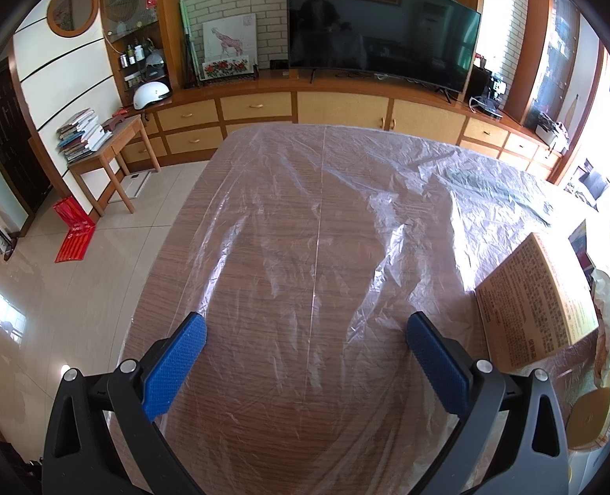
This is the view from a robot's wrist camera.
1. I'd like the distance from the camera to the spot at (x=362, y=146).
The depth is 19.8 centimetres.
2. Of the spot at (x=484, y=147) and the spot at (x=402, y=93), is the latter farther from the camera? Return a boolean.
False
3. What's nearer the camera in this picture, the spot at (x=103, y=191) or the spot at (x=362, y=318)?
I'd say the spot at (x=362, y=318).
